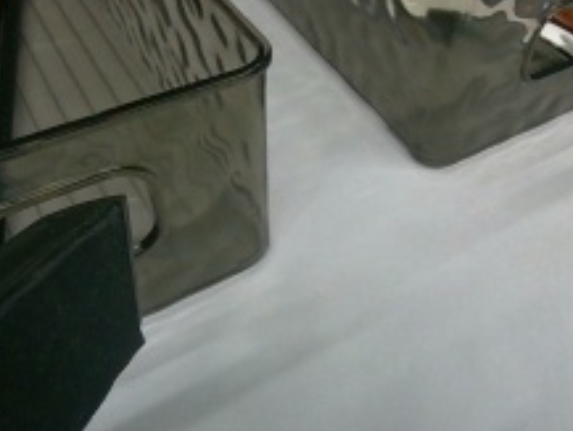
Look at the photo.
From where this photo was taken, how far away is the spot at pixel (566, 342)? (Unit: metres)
0.170
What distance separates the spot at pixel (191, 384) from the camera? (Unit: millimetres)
165
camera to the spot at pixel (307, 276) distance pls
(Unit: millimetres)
187
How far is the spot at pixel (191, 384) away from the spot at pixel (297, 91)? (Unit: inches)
5.2
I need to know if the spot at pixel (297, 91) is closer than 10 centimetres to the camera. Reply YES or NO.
NO
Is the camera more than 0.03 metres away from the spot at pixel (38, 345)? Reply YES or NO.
YES
